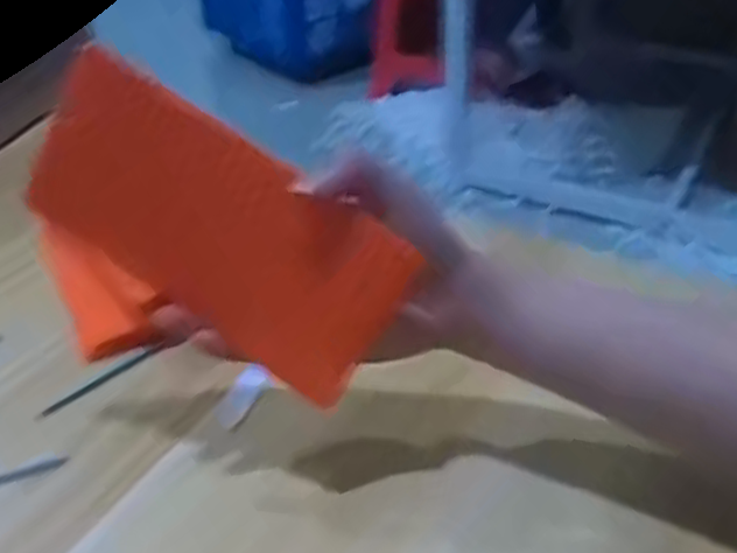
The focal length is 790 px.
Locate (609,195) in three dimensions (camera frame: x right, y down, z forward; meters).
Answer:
(0.693, -0.233, 2.263)

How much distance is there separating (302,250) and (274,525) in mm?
150

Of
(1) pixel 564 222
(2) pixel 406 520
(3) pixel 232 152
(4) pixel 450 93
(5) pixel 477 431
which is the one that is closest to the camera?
(3) pixel 232 152

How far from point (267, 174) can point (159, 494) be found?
0.596ft

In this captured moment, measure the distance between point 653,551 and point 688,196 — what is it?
188.2 cm

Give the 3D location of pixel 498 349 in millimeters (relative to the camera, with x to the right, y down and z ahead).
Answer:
(69, 39, 418)

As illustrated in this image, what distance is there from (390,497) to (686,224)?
1.854 meters

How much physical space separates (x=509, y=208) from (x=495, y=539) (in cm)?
186.9

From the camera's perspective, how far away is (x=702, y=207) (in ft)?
6.739

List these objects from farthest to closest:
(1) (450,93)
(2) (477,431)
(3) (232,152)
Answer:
(1) (450,93), (2) (477,431), (3) (232,152)

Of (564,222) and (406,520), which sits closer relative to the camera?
(406,520)

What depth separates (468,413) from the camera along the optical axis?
1.594 feet

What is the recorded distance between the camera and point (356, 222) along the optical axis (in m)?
0.381

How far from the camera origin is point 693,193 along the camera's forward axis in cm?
209.0

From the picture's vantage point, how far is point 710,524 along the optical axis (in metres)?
0.424

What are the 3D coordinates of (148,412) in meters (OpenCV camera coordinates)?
(-0.141, 0.087, 0.504)

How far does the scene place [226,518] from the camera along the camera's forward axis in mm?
416

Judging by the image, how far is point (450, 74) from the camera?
7.582 feet

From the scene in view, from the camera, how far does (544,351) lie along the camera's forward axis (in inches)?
16.11

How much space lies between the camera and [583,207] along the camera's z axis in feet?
7.085

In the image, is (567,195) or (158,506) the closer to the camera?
(158,506)

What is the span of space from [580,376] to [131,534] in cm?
24.6
